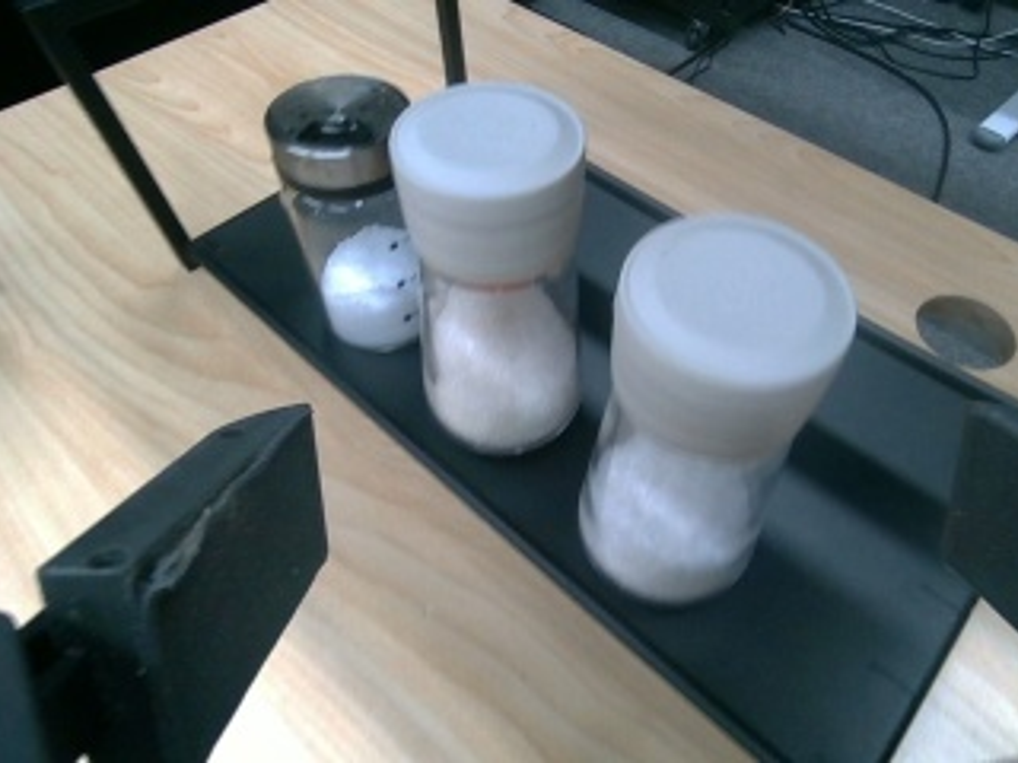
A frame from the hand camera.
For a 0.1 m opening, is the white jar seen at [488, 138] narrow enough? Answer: Yes
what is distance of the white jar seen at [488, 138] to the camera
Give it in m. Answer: About 0.195 m
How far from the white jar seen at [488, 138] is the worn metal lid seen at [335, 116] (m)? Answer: About 0.089 m
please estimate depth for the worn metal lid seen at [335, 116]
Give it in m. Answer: About 0.251 m
